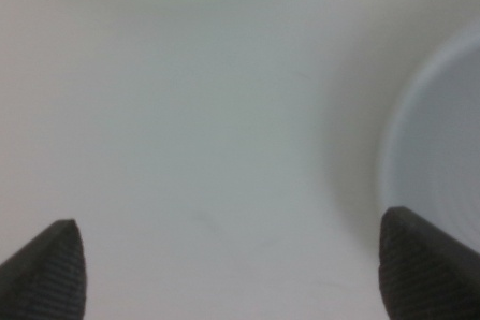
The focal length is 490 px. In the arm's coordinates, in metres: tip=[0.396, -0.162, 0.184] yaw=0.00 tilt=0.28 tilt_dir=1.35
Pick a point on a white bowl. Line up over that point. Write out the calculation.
White bowl: pixel (473, 158)
Where the gripper would land: (212, 157)
Gap right in the picture ≈ 0.144 m
Gap up in the picture ≈ -0.003 m
Picture right, in the arm's axes = (cos(yaw), sin(yaw)) = (cos(0.00), sin(0.00)) = (1.000, 0.000)
Picture up, in the arm's axes = (-sin(yaw), cos(yaw)) = (0.000, 1.000)
Move = gap right × picture right + gap up × picture up = 0.144 × (1.000, 0.000) + (-0.003) × (0.000, 1.000) = (0.144, -0.003) m
New position = tip + move = (0.396, -0.162) + (0.144, -0.003) = (0.540, -0.165) m
Distance to move = √(0.144² + (-0.003)²) = 0.144 m
Lined up to begin with (within 0.02 m)? 0.144 ≥ 0.02, so no
